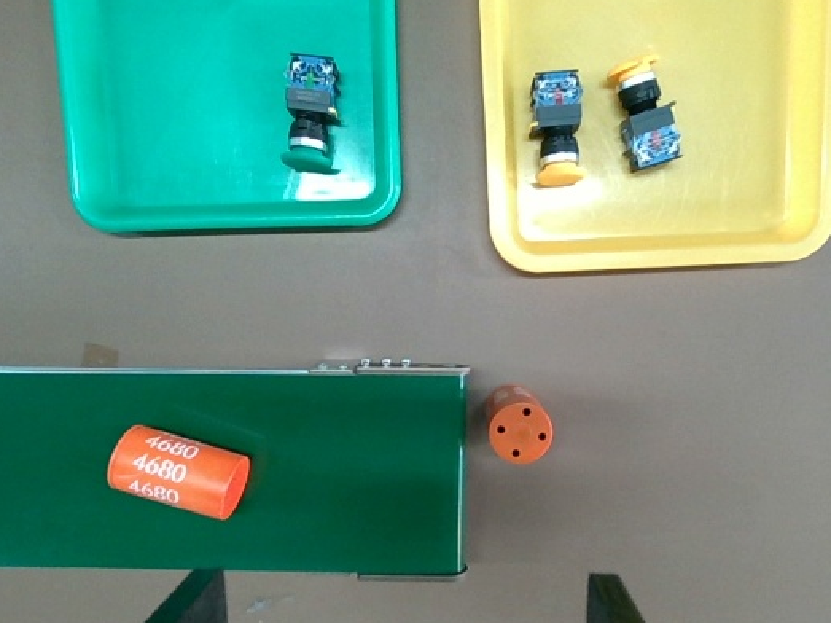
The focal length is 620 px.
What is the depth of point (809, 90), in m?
0.466
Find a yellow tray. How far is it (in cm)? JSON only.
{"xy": [752, 50], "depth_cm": 47.3}
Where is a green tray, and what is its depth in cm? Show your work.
Location: (179, 118)
Endpoints: (62, 106), (396, 98)
Size in pixels = √((396 - 62)² + (106 - 98)²) = 334 px
True size ≈ 25.2 cm
Depth = focal length × true size / size in pixels = 620 × 25.2 / 334 = 46.8 cm
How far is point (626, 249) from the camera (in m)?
0.478
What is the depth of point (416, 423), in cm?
44.4
